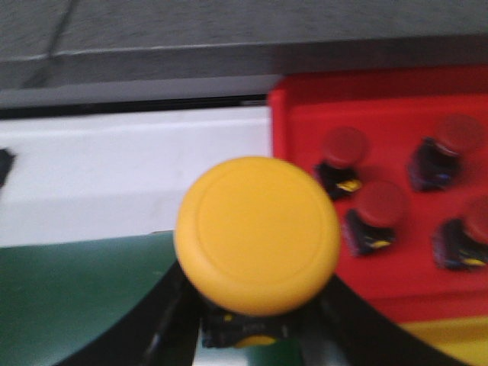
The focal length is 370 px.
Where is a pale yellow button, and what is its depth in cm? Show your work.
Position in the image: (258, 232)
Edges: (175, 236), (339, 236)
Span in the image = 339 - 175 = 164 px
Real span ~ 3.5 cm
Distance = focal length * real span / span in the image = 370 * 3.5 / 164 = 7.9 cm
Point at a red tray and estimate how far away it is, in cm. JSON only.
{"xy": [397, 106], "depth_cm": 40.8}
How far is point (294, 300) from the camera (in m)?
0.07
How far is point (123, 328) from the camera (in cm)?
7.5
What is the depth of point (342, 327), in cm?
7.2
